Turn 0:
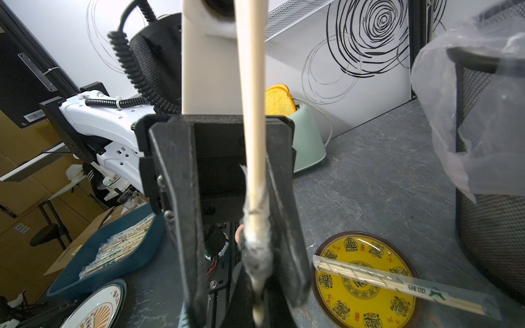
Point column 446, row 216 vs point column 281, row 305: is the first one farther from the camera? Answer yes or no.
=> yes
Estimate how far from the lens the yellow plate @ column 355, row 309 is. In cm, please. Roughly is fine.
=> 27 centimetres
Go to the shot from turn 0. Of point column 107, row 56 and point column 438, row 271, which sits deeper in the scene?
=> point column 107, row 56
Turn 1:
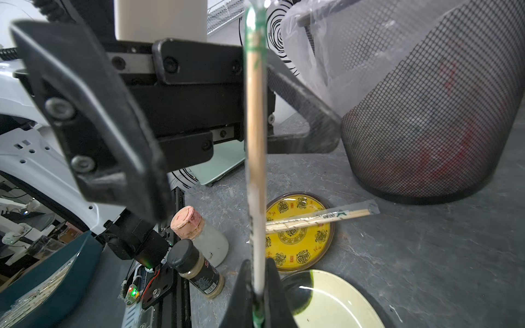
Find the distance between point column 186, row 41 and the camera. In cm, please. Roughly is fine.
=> 9 centimetres
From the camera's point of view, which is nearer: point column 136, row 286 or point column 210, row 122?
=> point column 210, row 122
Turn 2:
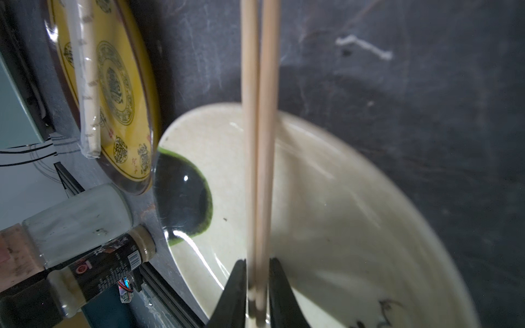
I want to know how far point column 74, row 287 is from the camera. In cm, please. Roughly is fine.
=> 16 centimetres
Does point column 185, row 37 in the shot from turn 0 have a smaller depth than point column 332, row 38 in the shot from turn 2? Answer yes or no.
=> no
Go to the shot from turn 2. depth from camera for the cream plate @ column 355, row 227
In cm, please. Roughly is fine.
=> 6 centimetres
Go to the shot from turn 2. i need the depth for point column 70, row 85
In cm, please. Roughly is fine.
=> 17 centimetres
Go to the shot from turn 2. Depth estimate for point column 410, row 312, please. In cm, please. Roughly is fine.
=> 6 centimetres
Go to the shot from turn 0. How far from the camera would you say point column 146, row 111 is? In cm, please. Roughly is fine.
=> 25 centimetres
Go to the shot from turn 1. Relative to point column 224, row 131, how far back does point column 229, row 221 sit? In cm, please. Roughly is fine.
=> 30 centimetres
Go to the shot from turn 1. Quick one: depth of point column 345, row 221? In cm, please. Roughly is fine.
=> 30 centimetres
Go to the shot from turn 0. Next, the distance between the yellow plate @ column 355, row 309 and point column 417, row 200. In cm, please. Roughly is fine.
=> 23 centimetres
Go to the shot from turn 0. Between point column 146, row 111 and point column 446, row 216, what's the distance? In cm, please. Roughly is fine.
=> 50 centimetres
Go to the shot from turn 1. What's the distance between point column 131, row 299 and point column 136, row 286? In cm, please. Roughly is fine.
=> 3 centimetres
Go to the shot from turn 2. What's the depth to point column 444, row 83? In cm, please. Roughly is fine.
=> 4 centimetres
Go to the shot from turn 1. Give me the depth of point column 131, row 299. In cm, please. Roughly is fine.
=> 36 centimetres
